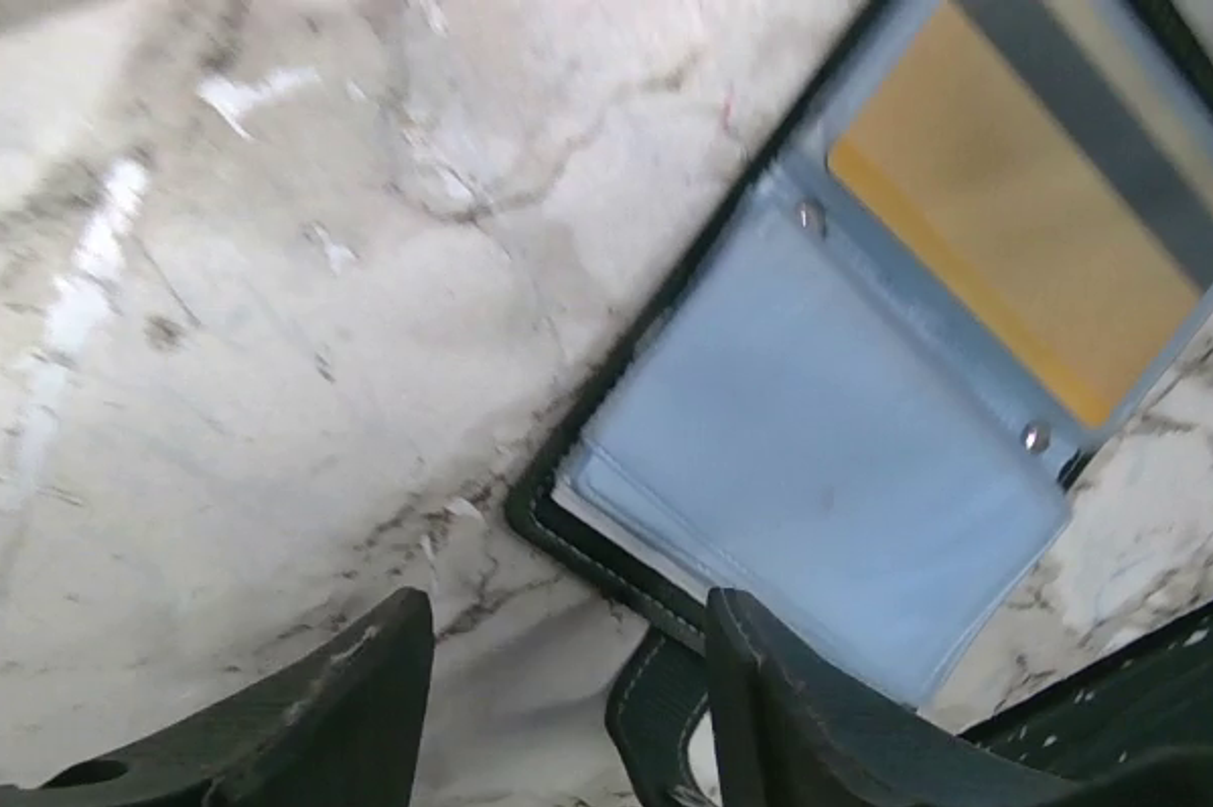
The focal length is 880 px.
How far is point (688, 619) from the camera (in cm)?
17.2
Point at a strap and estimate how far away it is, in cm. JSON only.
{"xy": [658, 704], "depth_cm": 18.3}
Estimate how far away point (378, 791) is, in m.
0.10
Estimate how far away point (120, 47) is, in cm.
13.2
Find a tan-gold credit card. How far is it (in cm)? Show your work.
Location: (1021, 153)
Endpoints: (948, 288), (1157, 78)
Apparent span = sqrt((1157 - 948)^2 + (288 - 78)^2) = 296 px
Physical span ≈ 5.8 cm
Distance = focal length * physical span / apparent span = 880 * 5.8 / 296 = 17.2 cm
